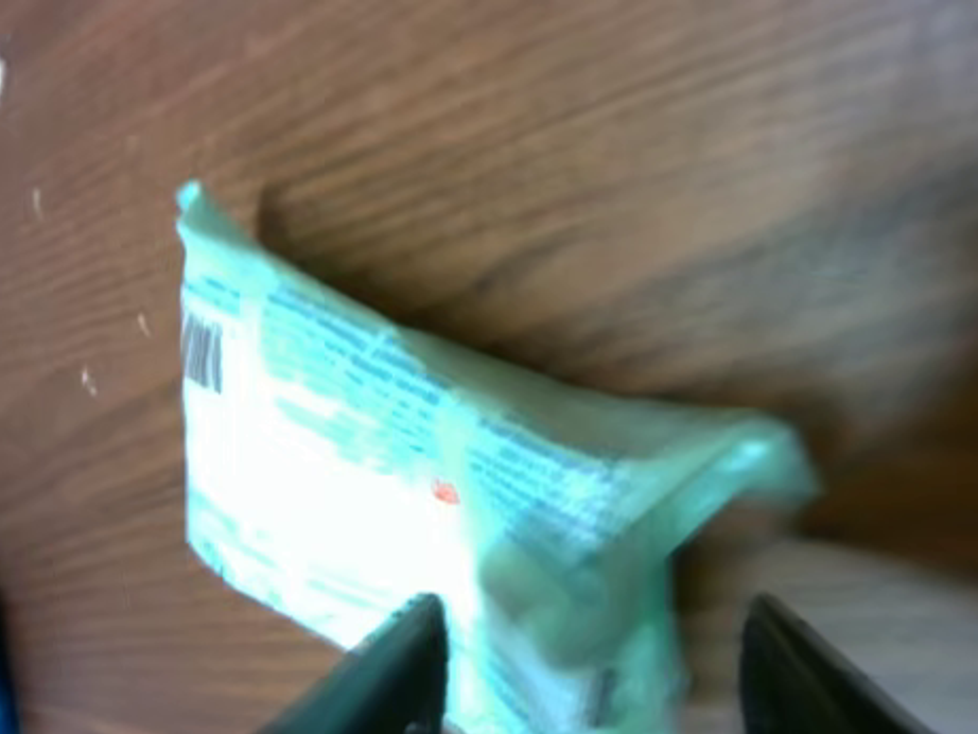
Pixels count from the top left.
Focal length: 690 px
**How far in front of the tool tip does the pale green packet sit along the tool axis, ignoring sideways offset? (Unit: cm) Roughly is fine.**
2

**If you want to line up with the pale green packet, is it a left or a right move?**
left

